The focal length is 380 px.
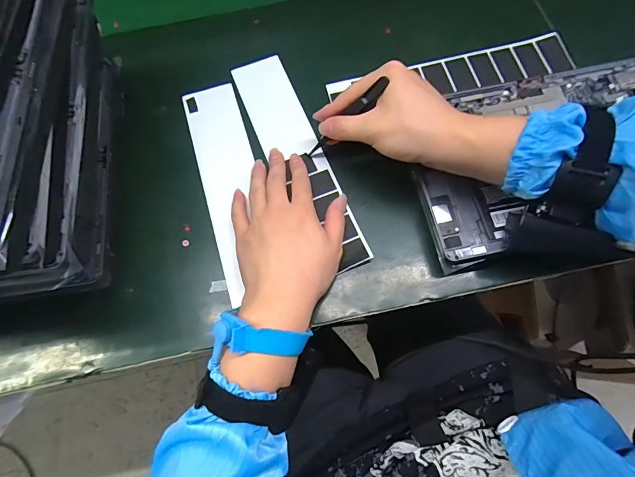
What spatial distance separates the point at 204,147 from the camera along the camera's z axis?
15.87 inches

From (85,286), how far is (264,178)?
0.182 meters

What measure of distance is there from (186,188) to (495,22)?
15.45 inches

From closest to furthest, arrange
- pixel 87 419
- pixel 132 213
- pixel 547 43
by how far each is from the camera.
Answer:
pixel 132 213 → pixel 547 43 → pixel 87 419

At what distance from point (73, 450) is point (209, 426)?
977mm

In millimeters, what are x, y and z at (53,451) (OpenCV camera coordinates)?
(-674, 542, 973)

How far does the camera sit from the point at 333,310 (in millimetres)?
342

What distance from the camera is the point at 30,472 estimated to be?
95.5 cm

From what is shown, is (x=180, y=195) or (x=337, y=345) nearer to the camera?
(x=180, y=195)

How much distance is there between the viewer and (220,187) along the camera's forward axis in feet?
1.263

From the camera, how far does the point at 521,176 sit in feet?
0.932

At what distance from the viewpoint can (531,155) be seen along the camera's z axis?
272 millimetres

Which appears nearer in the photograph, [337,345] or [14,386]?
[14,386]

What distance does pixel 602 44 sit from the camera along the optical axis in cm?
60.8

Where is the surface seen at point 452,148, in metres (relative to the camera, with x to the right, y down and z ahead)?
(0.103, -0.068, 0.291)

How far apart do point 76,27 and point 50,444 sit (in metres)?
1.085

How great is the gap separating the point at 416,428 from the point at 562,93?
0.365 meters

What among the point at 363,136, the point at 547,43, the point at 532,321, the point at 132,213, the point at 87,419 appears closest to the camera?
the point at 363,136

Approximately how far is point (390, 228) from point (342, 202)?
53 mm

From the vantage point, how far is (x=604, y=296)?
903 mm

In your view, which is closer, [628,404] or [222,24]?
[222,24]

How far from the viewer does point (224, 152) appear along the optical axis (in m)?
0.400

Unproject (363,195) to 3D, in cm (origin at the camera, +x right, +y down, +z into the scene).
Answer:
(4.6, -4.3, 37.8)
